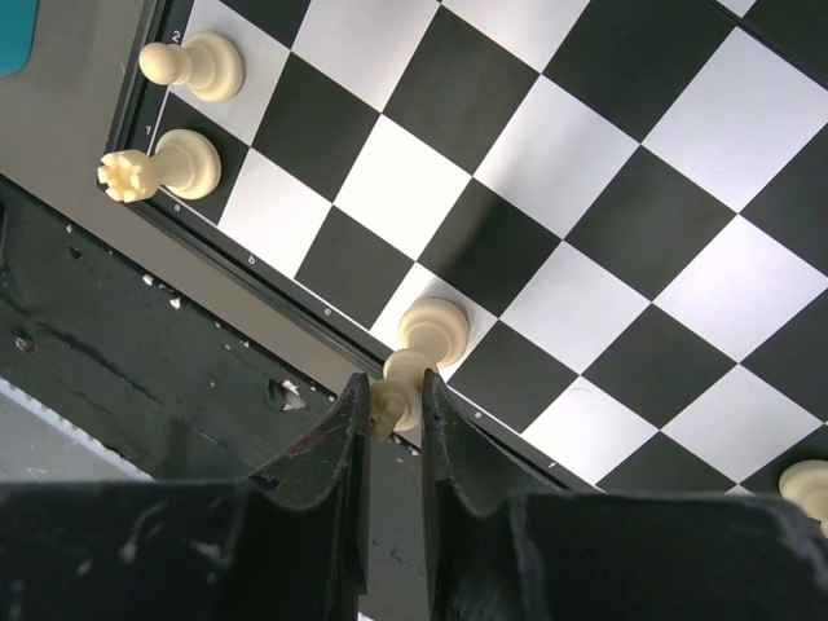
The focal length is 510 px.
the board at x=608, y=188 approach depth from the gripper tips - 0.05 metres
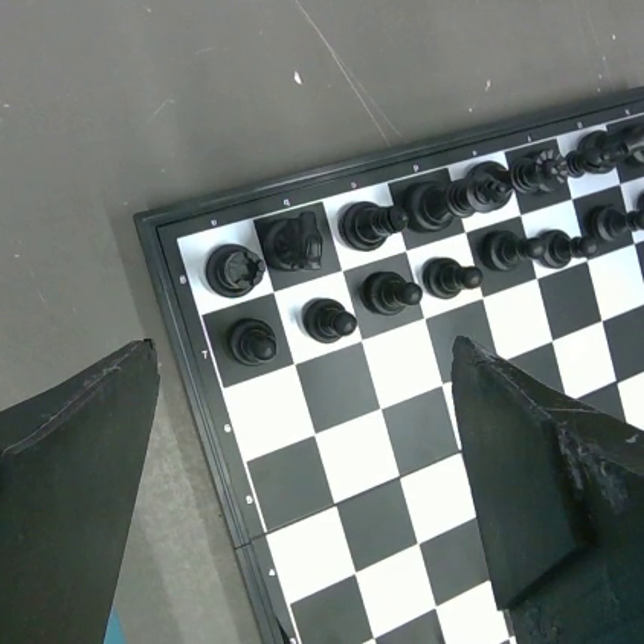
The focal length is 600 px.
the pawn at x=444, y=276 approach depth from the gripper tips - 0.11 metres
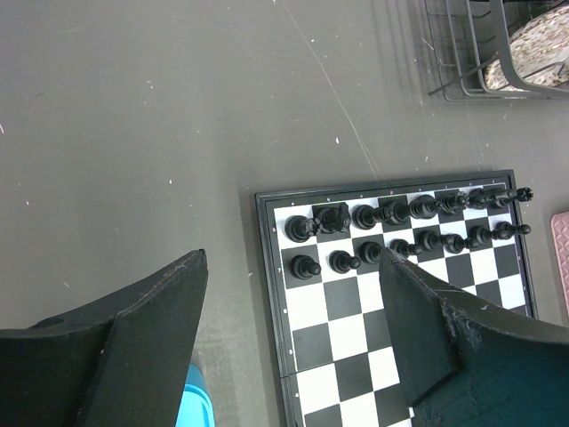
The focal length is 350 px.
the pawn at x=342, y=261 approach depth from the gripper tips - 0.09 metres
